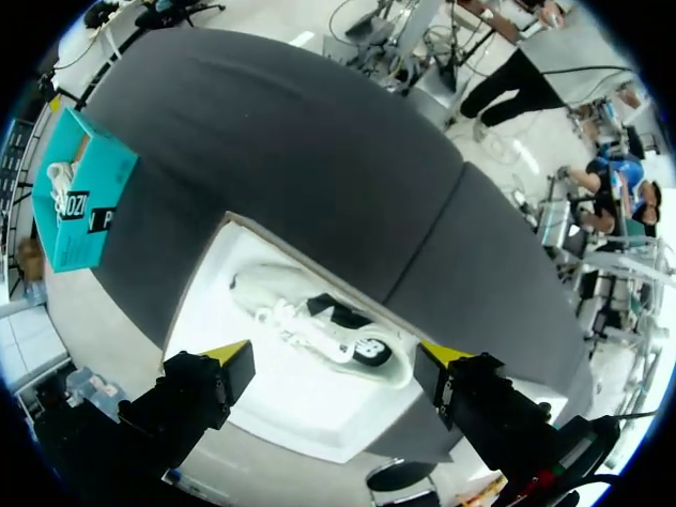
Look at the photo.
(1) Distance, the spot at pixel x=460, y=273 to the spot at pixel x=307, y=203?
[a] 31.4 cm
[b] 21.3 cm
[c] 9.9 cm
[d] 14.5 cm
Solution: a
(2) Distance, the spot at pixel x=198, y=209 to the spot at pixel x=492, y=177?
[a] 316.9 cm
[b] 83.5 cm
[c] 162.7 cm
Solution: c
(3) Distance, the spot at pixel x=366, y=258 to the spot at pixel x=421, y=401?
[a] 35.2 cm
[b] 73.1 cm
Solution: a
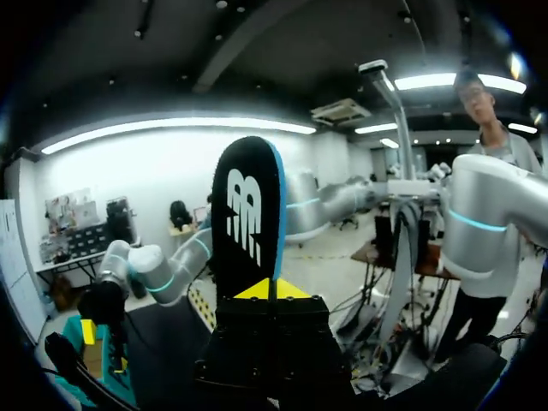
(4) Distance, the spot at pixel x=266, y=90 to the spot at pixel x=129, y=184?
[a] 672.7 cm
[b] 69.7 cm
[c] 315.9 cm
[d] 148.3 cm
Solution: c
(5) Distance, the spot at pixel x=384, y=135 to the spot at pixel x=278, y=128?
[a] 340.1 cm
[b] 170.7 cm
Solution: a
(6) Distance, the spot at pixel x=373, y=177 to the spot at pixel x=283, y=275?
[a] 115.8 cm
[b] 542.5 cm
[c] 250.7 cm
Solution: b
